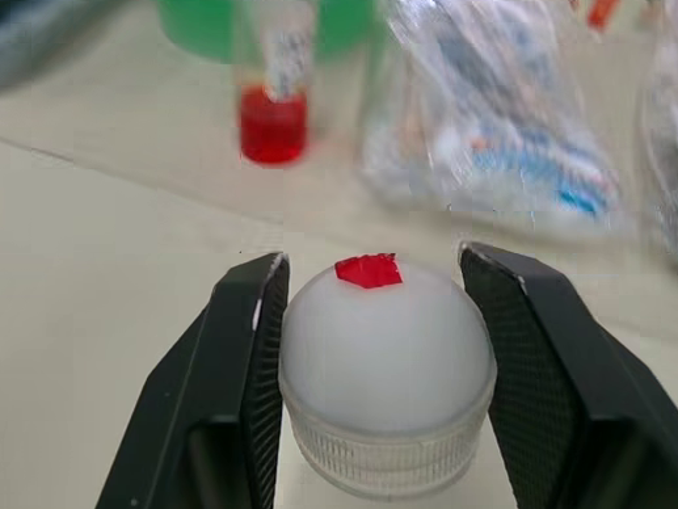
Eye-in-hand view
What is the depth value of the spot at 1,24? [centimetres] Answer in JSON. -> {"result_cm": 27.2}
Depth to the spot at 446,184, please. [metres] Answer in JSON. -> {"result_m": 0.218}
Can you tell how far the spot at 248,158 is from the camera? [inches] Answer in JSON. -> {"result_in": 10.4}
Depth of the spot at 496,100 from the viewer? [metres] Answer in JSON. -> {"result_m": 0.248}
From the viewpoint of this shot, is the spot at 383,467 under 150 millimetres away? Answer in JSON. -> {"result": true}
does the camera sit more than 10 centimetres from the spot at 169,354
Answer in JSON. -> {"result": false}
